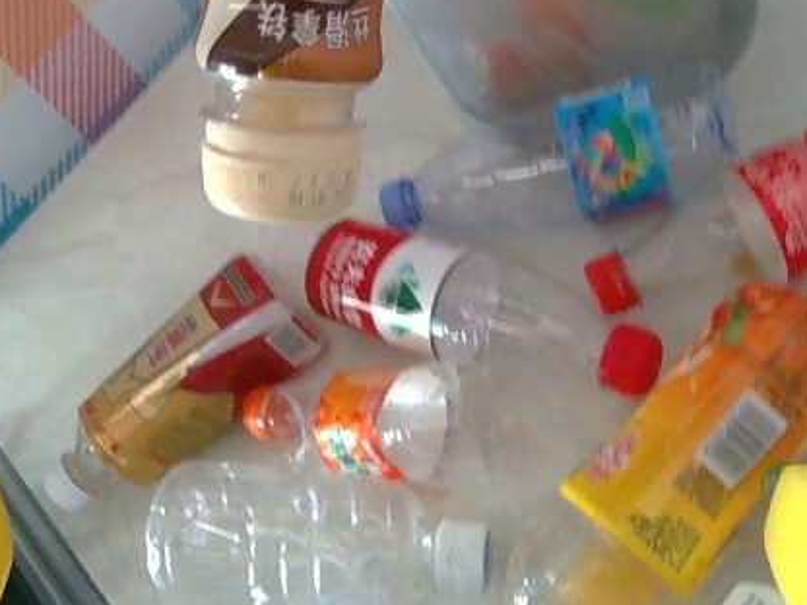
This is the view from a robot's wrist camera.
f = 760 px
Query: Splitting the image down the middle and listing items per half, on which half's list, right or left, does the blue-label bottle at (600,154) appear?
Result: right
Query: Would nudging the camera leftward bring the orange bottle at (722,425) closer to the middle of the view?
Result: no
Query: With y growing downward, would a filter keeping objects whose y is smaller than the y of the red-and-white-label bottle at (402,286) keep the small orange-label bottle at (354,425)?
Result: no
Query: Suppose someone at the camera is told the blue-label bottle at (600,154) is rightward of the small orange-label bottle at (354,425). Were they told the truth?
Result: yes
Query: If the small orange-label bottle at (354,425) were in the middle of the frame, which direction, left or right, would the camera turn to put the orange bottle at (722,425) there instead?
Result: right
Query: Treating the image as a 2D array with row 0 at the bottom, is the blue-label bottle at (600,154) in a lower-numbered row than the red-and-white-label bottle at (402,286)?
Result: no
